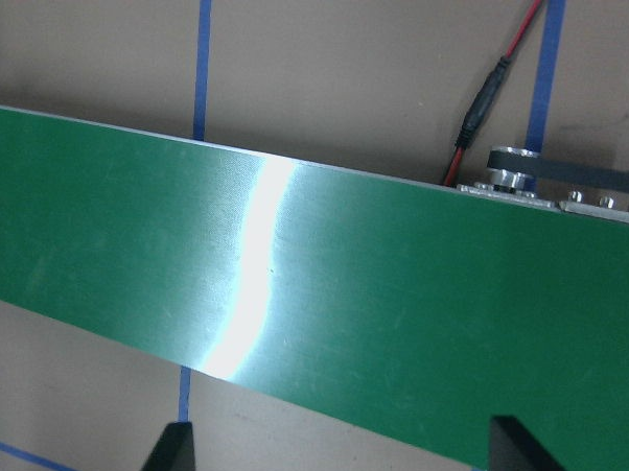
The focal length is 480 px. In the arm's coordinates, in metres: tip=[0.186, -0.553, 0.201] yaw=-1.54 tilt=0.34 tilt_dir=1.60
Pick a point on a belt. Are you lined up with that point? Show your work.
Belt: at (362, 314)
Spot straight below the gripper: (397, 333)
Offset right in the picture ≈ -0.021 m
Offset up in the picture ≈ 0.009 m
Picture right, in the arm's axes = (cos(yaw), sin(yaw)) = (cos(-1.54), sin(-1.54)) = (0.031, -1.000)
Picture up, in the arm's axes = (-sin(yaw), cos(yaw)) = (1.000, 0.031)
Move = offset right × picture right + offset up × picture up = -0.021 × (0.031, -1.000) + 0.009 × (1.000, 0.031) = (0.008, 0.021) m
Target = tip + move = (0.186, -0.553) + (0.008, 0.021) = (0.194, -0.532) m
Length of the move = √(0.008² + 0.021²) = 0.022 m
Lined up (within 0.02 m)? 0.022 ≥ 0.02, so no
